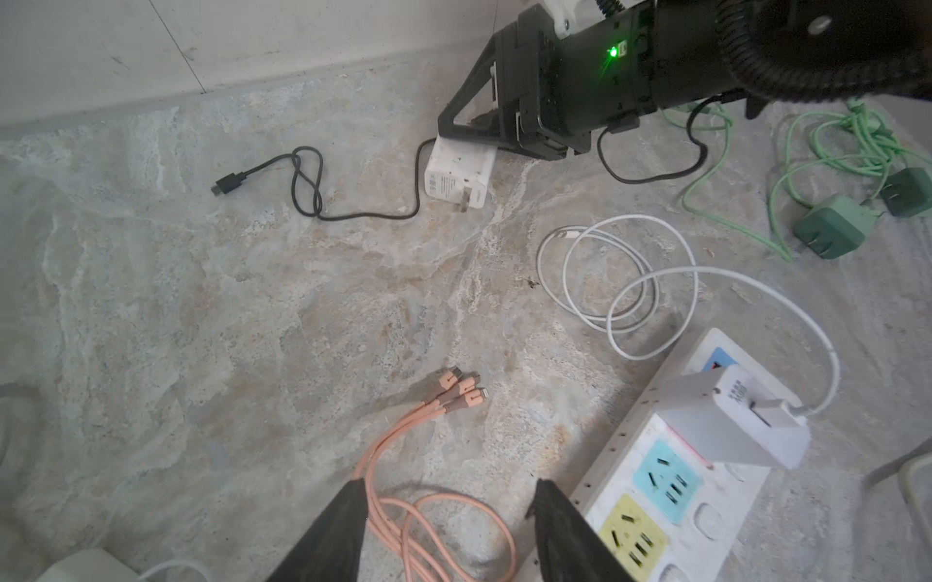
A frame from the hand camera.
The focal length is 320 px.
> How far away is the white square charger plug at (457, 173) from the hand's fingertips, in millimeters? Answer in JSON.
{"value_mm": 237}
